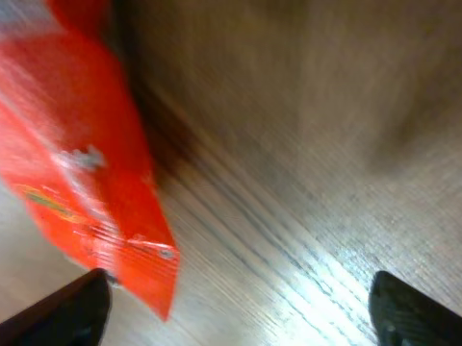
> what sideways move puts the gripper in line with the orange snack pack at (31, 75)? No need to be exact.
0.06 m left, approximately.
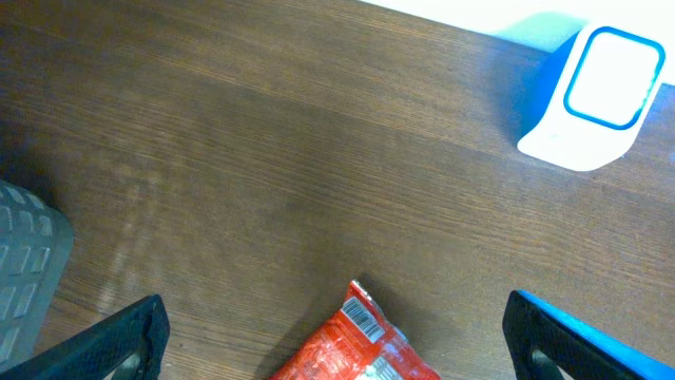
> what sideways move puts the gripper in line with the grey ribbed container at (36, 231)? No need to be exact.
0.25 m left, approximately.
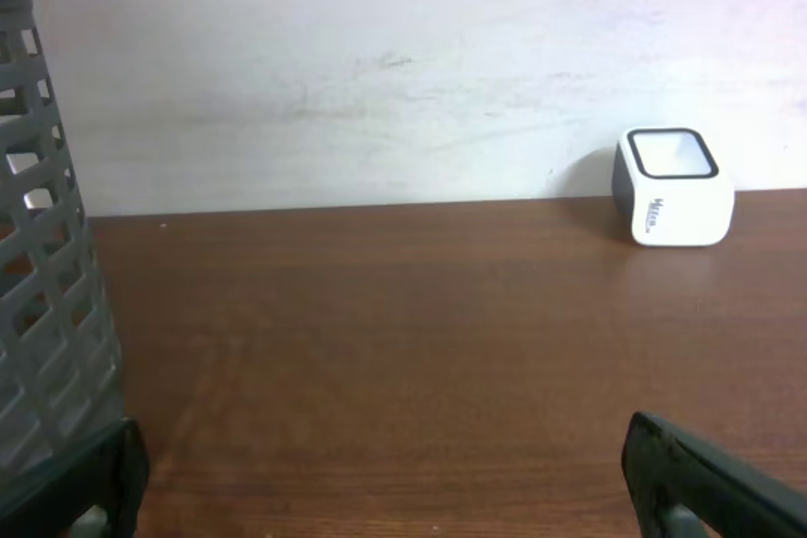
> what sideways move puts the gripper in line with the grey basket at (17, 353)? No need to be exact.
0.18 m left, approximately.
